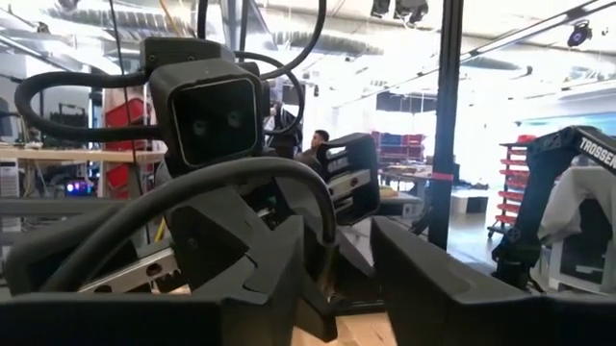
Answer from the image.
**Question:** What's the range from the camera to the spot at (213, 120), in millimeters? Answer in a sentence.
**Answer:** The spot at (213, 120) lies at roughly 159 millimeters from the camera.

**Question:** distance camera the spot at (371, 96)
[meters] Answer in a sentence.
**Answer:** Looking through the camera, the spot at (371, 96) is about 4.794 meters away.

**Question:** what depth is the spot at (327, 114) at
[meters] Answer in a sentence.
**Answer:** The depth of the spot at (327, 114) is 4.942 meters.

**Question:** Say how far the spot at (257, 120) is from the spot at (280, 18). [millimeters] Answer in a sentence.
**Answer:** Measured point to point, the spot at (257, 120) and the spot at (280, 18) are 4520 millimeters apart.

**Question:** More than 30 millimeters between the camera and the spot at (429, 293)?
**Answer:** yes

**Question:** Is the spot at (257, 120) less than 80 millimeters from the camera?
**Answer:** no

